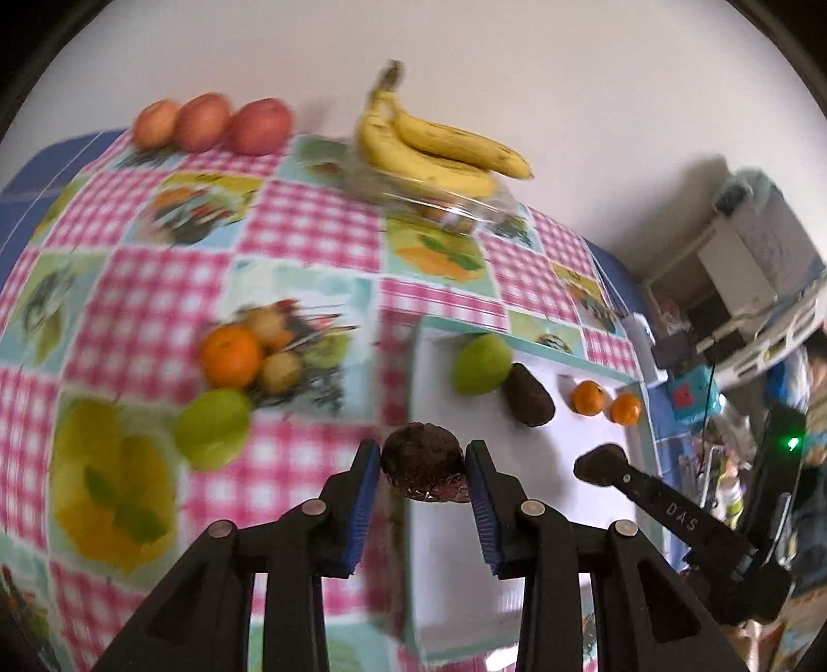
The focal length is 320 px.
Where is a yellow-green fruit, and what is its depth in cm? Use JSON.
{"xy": [484, 362], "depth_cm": 22.0}
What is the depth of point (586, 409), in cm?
27.3
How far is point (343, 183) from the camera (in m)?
0.305
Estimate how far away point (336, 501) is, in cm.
7.9
